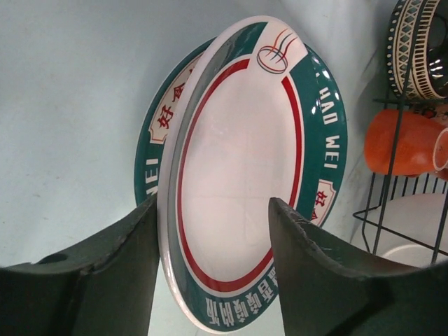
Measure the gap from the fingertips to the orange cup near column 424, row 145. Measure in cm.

20.8cm

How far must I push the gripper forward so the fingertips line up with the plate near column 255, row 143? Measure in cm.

6.3cm

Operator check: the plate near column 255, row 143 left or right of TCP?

right

